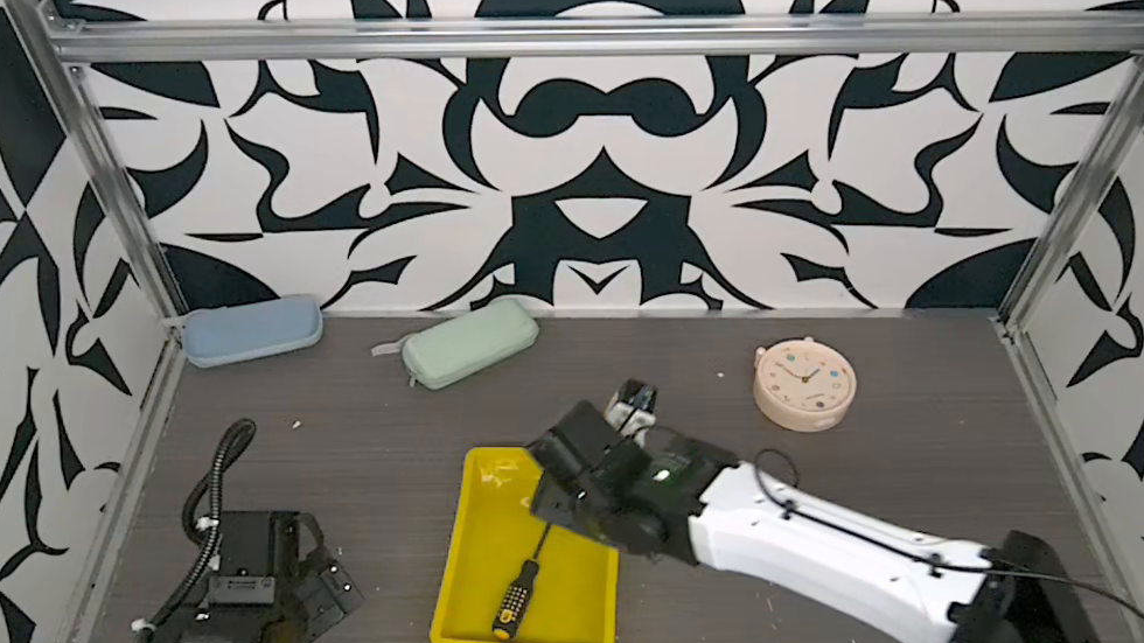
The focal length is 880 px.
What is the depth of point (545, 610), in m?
0.95
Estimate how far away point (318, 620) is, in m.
0.79
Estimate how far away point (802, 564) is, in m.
0.56
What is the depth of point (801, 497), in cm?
57.7
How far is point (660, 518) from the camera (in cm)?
61.5
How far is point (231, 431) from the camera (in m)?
0.70
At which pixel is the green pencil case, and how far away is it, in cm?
(445, 354), 116.7 cm
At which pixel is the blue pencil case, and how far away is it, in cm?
(220, 336), 118.8 cm
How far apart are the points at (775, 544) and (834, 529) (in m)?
0.04
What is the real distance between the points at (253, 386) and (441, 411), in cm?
26.8
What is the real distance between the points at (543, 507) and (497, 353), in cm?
43.0
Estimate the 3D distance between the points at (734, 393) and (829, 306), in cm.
24.2
